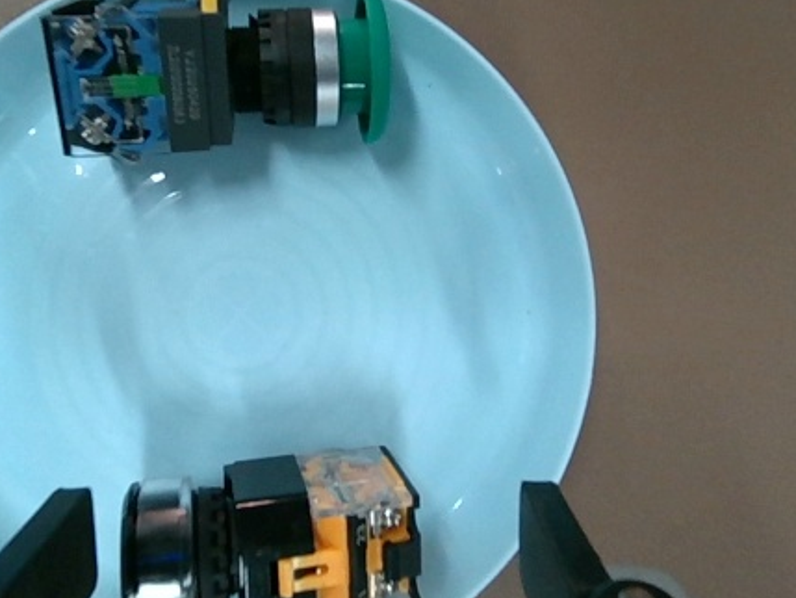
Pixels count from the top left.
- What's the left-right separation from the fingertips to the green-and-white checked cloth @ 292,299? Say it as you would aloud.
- Green-and-white checked cloth not visible
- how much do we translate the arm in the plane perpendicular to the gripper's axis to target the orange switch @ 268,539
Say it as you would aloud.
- Left one centimetre, down one centimetre
